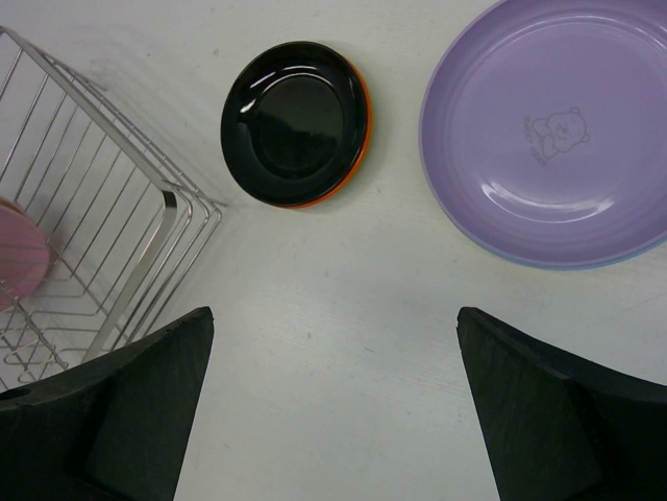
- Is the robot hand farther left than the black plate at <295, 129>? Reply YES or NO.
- NO.
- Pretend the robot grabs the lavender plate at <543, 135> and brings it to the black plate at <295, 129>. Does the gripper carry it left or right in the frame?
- Left.
